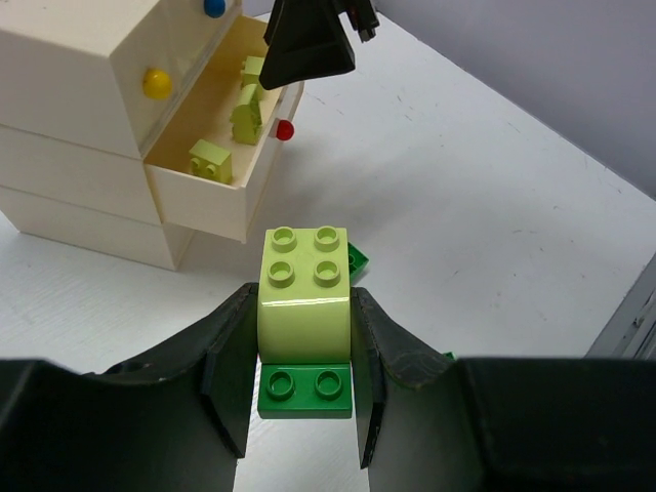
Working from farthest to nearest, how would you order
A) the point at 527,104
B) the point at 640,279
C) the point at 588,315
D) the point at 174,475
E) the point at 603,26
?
the point at 527,104 > the point at 603,26 > the point at 640,279 > the point at 588,315 > the point at 174,475

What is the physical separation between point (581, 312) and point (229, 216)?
16.19 inches

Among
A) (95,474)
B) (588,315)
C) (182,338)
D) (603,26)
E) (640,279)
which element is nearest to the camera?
(95,474)

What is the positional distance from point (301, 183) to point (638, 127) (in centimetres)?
52.2

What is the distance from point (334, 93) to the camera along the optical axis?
608 millimetres

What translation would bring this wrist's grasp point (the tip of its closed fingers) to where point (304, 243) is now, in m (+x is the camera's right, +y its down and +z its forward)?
(0.000, -0.019, 0.002)

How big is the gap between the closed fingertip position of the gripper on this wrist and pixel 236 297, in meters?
0.03

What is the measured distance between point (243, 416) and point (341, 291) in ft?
0.16

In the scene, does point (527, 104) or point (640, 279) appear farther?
point (527, 104)

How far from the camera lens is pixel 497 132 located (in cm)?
61.4

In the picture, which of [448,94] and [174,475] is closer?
[174,475]

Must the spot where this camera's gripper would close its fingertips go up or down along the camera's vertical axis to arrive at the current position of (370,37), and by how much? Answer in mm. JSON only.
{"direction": "up", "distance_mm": 171}

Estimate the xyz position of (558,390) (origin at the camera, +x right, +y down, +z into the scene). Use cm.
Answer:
(1.9, 1.1, 3.2)

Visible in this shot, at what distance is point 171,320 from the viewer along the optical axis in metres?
0.39

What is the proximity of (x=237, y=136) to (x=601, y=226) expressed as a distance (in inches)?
19.24

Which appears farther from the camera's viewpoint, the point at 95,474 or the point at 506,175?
the point at 506,175

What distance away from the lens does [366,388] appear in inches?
3.55

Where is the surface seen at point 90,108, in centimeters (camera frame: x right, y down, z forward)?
(-14.2, -8.8, 24.7)

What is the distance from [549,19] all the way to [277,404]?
732 millimetres

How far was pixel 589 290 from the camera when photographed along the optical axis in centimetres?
47.8

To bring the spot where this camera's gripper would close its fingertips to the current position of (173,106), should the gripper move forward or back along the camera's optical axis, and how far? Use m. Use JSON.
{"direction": "forward", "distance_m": 0.159}

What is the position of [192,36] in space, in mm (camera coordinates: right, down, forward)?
(-101, -168, 313)

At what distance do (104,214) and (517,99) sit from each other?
69.2 centimetres

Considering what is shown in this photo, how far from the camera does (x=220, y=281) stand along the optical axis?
1.364 feet

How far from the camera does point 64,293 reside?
38.4 centimetres

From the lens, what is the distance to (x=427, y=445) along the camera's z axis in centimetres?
5.1

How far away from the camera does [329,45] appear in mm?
286
